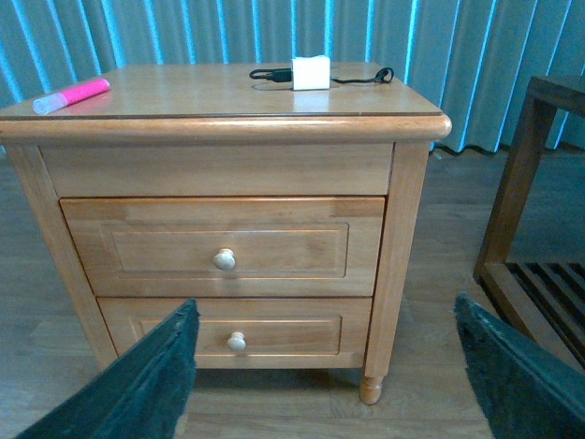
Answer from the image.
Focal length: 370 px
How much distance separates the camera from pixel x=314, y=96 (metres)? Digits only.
0.443

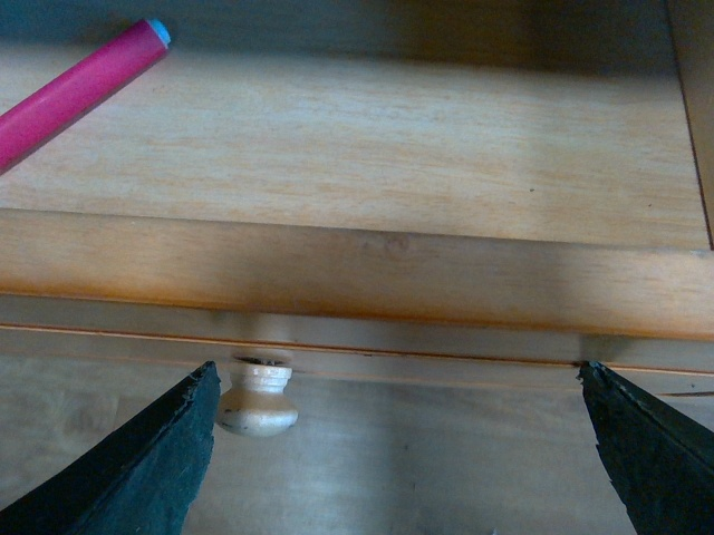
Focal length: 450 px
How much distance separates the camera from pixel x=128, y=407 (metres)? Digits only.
0.450

